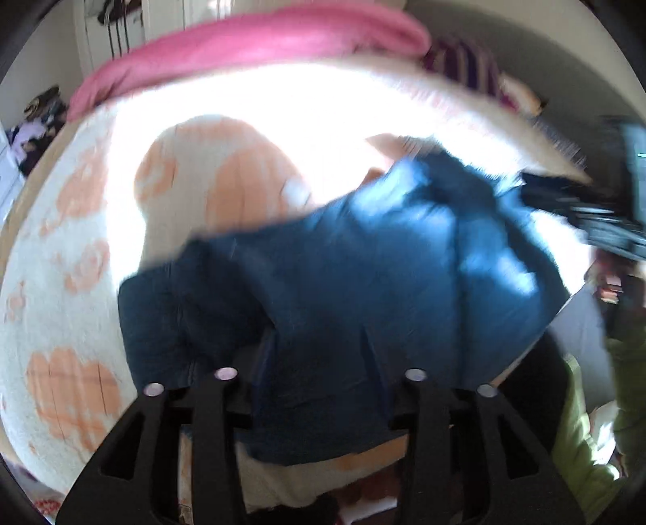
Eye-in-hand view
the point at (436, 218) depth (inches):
8
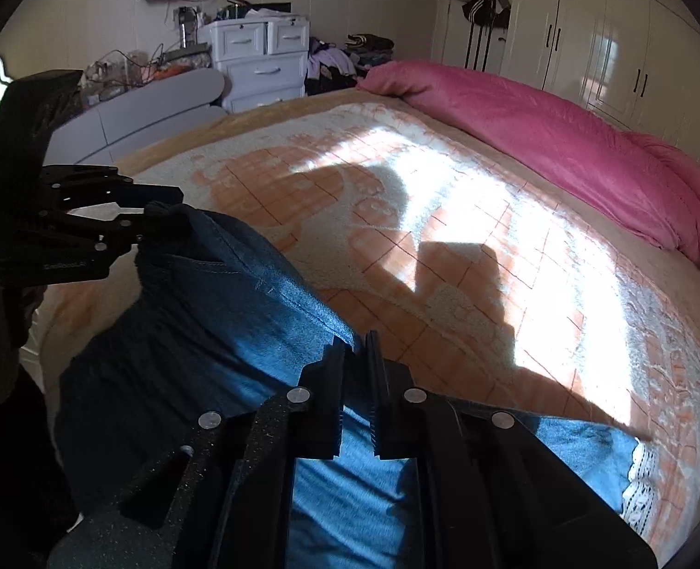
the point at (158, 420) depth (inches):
6
